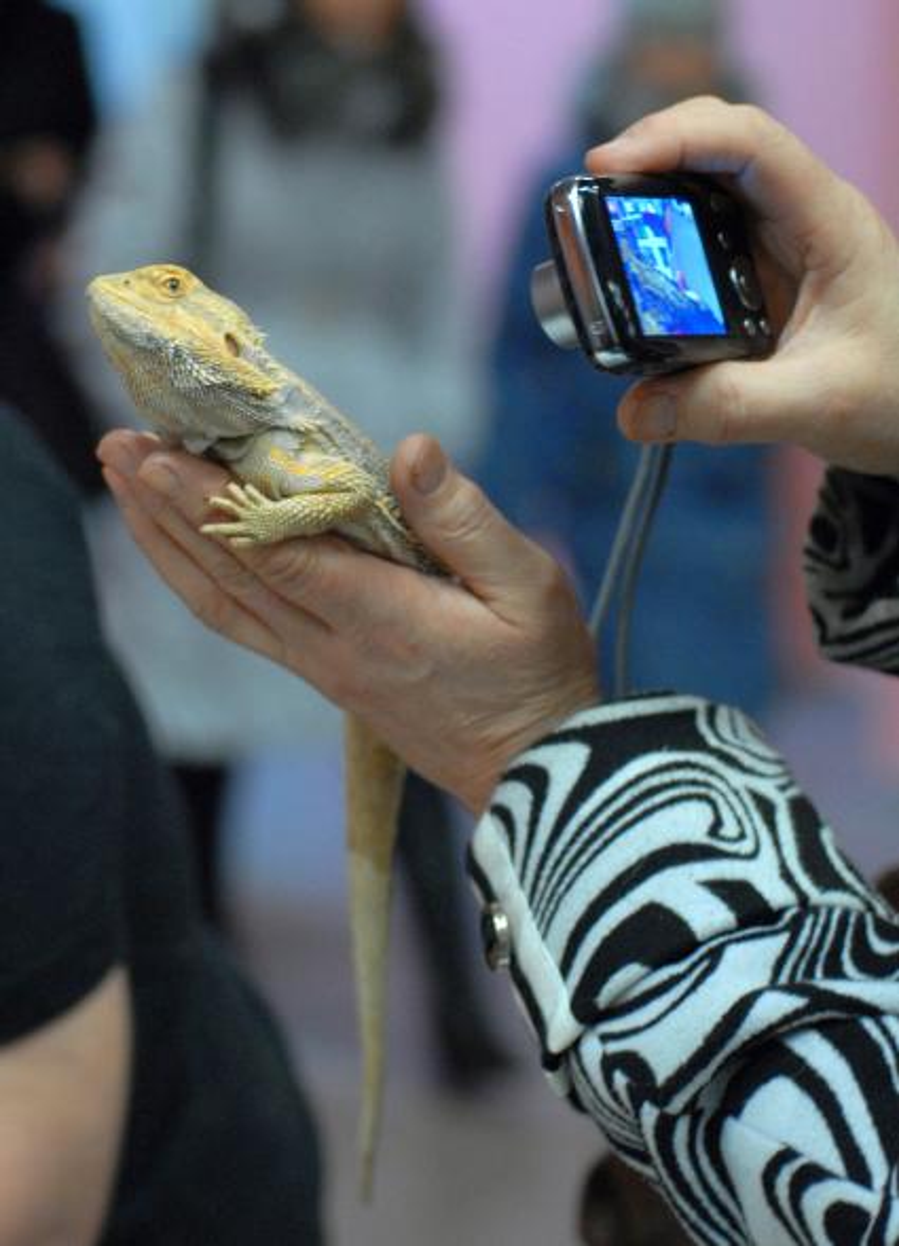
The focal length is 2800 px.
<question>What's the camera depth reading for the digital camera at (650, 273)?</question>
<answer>94.3cm</answer>
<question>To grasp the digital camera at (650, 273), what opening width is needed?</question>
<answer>7.9cm</answer>
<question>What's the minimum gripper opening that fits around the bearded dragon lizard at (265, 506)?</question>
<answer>6.9cm</answer>
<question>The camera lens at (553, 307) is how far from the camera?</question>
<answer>93.8cm</answer>
